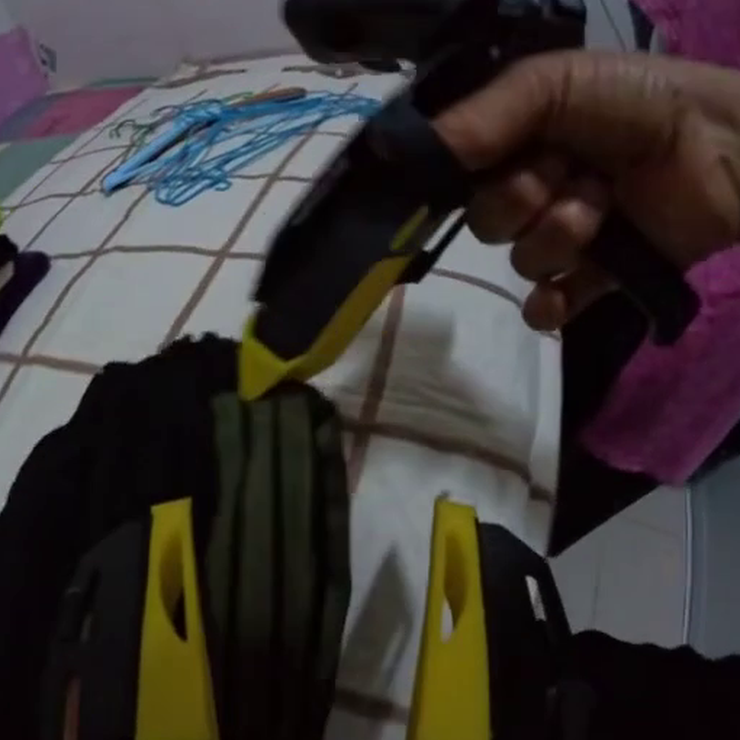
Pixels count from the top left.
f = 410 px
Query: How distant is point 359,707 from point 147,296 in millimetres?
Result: 445 mm.
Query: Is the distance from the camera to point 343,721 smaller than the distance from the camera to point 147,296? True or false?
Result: True.
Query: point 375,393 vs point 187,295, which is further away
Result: Point 187,295.
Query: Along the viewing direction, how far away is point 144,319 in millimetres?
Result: 394 mm.
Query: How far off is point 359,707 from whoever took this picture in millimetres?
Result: 195 mm.
